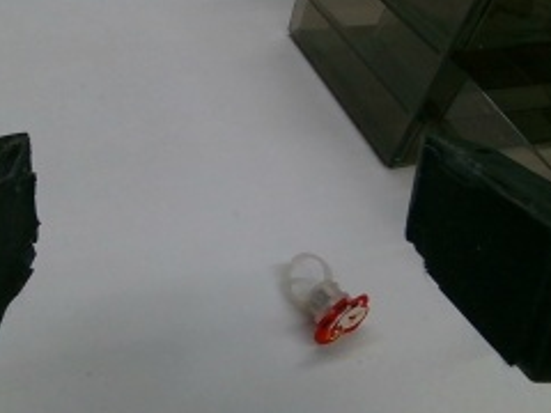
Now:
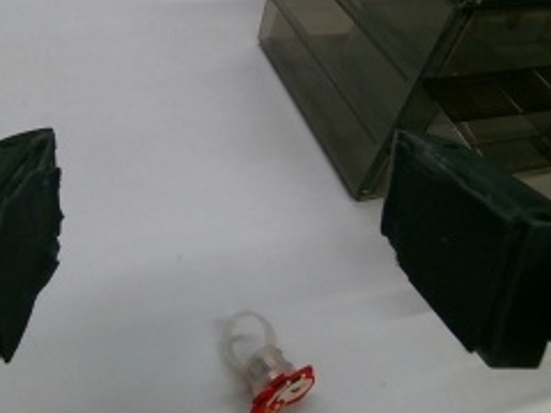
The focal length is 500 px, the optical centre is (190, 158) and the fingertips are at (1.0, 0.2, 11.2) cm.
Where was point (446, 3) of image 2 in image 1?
out of view
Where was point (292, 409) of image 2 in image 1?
[350, 336]
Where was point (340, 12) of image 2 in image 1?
[371, 0]
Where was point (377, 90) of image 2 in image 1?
[409, 66]
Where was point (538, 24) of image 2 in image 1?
out of view
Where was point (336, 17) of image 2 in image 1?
[366, 8]
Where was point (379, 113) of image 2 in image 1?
[411, 87]
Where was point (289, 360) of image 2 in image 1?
[345, 291]
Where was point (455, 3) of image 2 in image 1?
out of view
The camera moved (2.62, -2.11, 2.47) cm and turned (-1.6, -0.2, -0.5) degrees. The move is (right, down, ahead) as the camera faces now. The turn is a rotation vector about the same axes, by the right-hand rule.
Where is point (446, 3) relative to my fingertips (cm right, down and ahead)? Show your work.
Same point in image 1: out of view, so can't triangulate
Depth by eye ≈ 16.9 cm
Right of the camera = (x − centre x) × depth / focal length = (446 − 190) × 16.9 / 500 = 8.7 cm
Down from the camera = (y − centre y) × depth / focal length = (3 − 158) × 16.9 / 500 = -5.2 cm
From the fingertips = (right, down, depth) − fingertips = (8.7, -5.2, 16.9) − (1.0, 0.2, 11.2) = (7.7, -5.4, 5.7) cm
If I closed now, would that point be between the fingertips? no
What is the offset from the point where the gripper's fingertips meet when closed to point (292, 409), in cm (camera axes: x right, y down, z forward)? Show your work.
Same point in image 1: (350, 336)
Lens distortion: small
Corrected for the turn = (350, 336) rotated by (1.6, 0.2, 0.5) degrees = (349, 322)
Disparity in y = 322 − 409 = -87 px
Pixels from centre = 322 − 158 = 164 px
Depth = (focal length × move down − pixels from centre × move ahead) / disparity = (500 × (-2.11) − 164 × 2.47) / (-87) = (-1055 − 405.08) / (-87) = -1460.08 / (-87) = 16.8 cm
Right of the camera = (x − centre x) × depth / focal length = (292 − 190) × 16.8 / 500 = 3.4 cm
Down from the camera = (y − centre y) × depth / focal length = (409 − 158) × 16.8 / 500 = 8.4 cm
From the fingertips = (right, down, depth) − fingertips = (3.4, 8.4, 16.8) − (1.0, 0.2, 11.2) = (2.4, 8.2, 5.6) cm
If I closed now, would that point be between the fingertips? no
